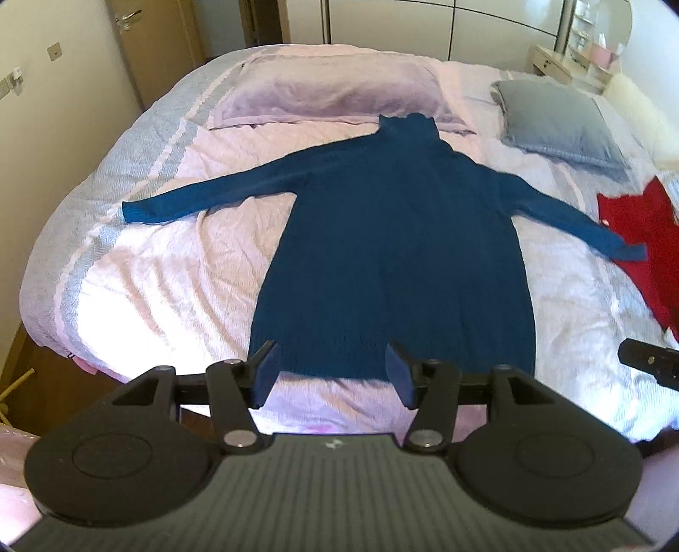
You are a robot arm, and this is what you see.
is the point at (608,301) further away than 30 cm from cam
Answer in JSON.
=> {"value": true}
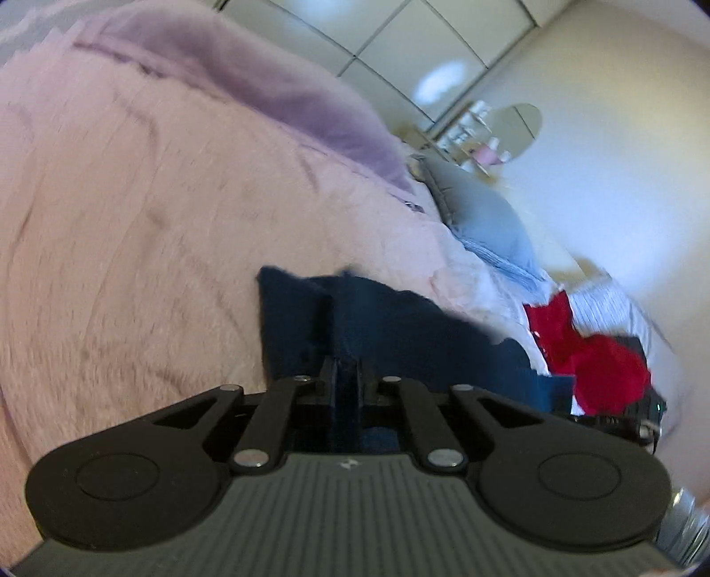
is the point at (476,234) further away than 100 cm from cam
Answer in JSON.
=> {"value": false}
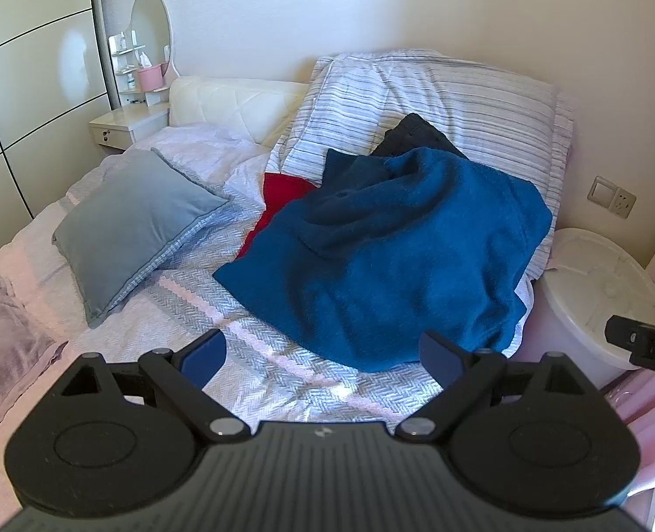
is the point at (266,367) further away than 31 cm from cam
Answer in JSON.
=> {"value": true}
